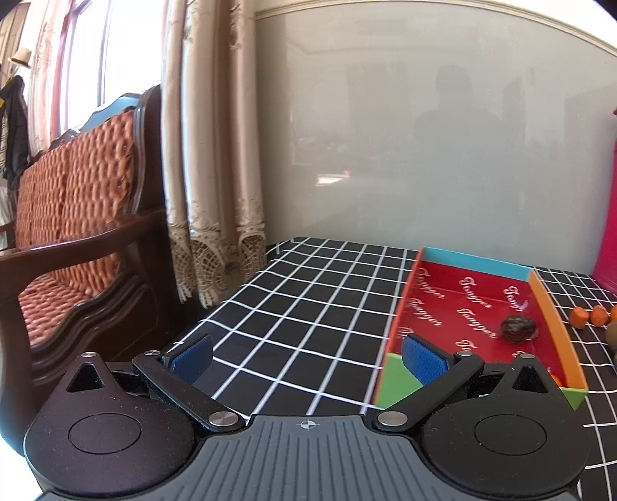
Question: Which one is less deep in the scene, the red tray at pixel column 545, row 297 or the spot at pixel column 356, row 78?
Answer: The red tray at pixel column 545, row 297.

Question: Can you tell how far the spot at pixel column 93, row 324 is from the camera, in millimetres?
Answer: 489 millimetres.

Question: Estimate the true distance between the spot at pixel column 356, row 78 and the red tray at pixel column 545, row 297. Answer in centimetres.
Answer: 50.4 centimetres.

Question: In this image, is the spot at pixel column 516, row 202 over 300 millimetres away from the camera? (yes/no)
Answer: Yes.

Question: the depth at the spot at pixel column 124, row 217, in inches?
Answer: 21.8 inches.

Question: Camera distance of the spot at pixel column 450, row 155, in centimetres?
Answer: 47.6 centimetres.

